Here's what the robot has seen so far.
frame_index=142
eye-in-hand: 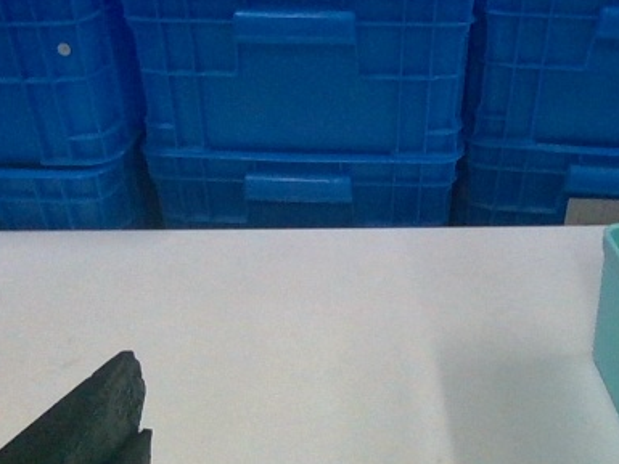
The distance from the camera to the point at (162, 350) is 47.8 cm.
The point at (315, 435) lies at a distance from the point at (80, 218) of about 34.4 cm.
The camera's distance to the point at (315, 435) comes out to 40.3 cm.
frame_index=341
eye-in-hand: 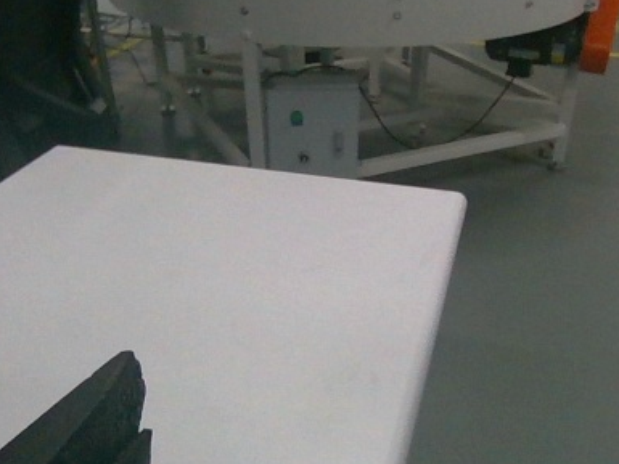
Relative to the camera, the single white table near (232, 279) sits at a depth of 56.5 cm.
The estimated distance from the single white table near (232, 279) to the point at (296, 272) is 5.5 cm.
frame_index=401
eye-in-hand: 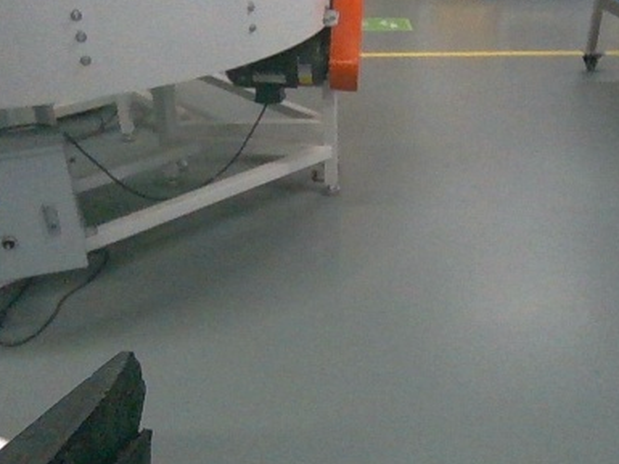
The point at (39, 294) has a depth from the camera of 183.0 cm.
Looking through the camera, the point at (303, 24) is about 167.5 cm away.
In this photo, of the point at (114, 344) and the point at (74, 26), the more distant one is the point at (114, 344).
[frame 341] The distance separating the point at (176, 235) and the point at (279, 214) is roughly 10.1 cm.
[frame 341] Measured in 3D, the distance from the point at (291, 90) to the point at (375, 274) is 127.4 cm.
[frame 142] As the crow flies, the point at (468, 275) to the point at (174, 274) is 24.6 cm.
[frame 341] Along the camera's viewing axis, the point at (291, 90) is 176.0 cm out.
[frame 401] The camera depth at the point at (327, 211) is 214.6 cm.
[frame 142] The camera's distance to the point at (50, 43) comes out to 54.6 cm.
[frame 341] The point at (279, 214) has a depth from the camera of 65.1 cm.
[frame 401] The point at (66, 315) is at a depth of 174.8 cm.
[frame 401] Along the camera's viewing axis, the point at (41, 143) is 148.2 cm out.
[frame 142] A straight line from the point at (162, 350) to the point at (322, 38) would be 28.5 cm long.
